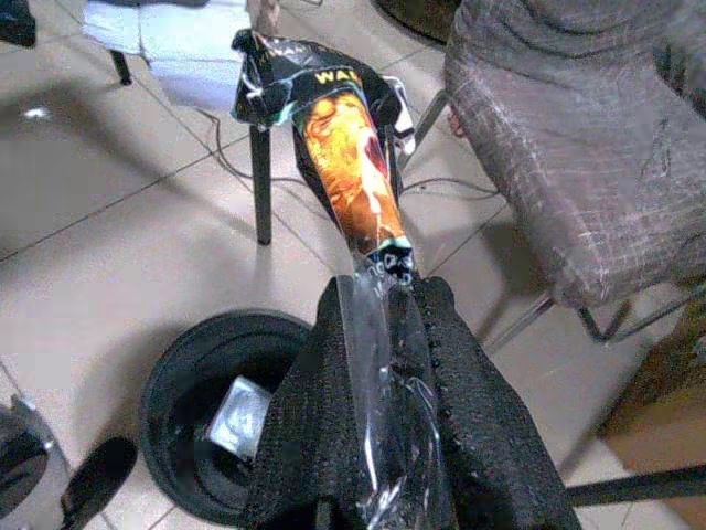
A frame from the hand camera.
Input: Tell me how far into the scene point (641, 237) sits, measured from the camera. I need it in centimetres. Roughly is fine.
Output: 53 cm
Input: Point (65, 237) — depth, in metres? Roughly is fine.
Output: 0.85 m
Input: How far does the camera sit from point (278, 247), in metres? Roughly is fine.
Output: 0.91 m
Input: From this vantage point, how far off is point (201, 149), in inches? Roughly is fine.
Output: 40 in
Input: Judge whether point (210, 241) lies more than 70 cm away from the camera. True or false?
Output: true
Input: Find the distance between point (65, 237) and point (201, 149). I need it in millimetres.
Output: 332 mm
